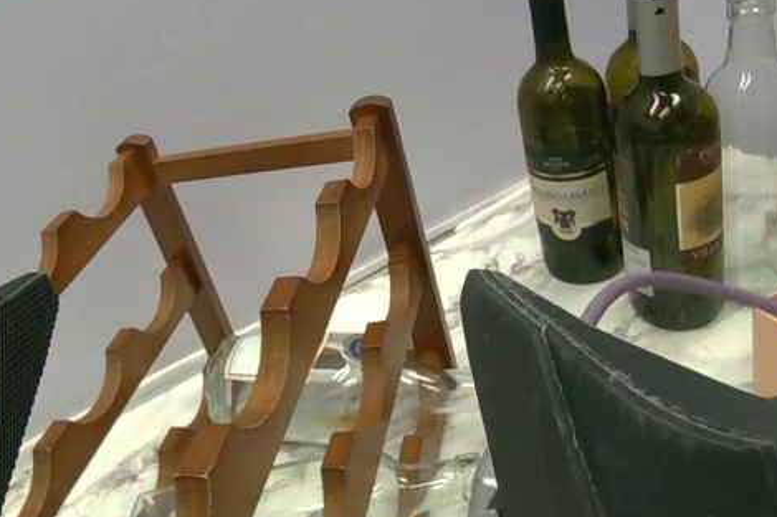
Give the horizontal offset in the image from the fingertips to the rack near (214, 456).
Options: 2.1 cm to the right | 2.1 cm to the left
2.1 cm to the left
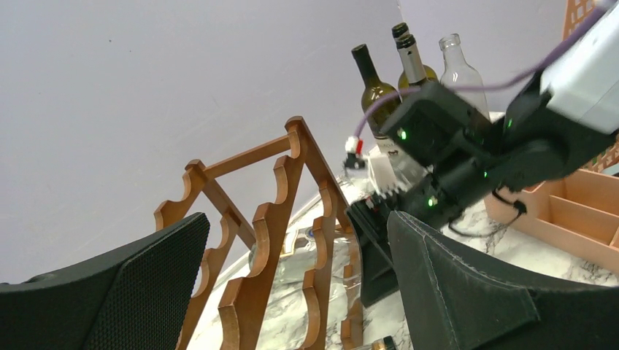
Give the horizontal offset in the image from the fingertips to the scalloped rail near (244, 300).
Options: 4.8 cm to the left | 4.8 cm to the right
4.8 cm to the left
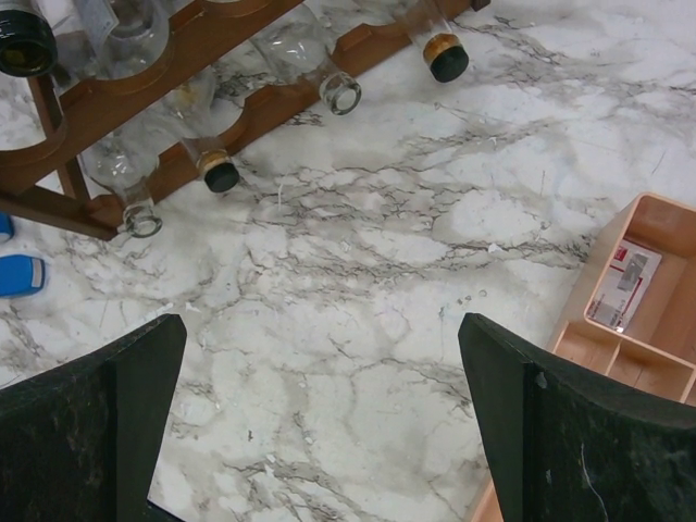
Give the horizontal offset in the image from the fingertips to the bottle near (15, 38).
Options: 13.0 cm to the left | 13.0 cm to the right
13.0 cm to the left
